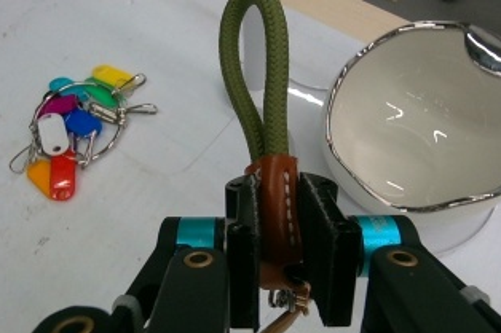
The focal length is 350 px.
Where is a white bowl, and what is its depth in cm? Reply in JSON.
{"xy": [433, 110], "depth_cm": 26.5}
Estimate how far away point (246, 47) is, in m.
0.29
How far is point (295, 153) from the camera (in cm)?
29.5
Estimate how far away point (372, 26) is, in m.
0.39
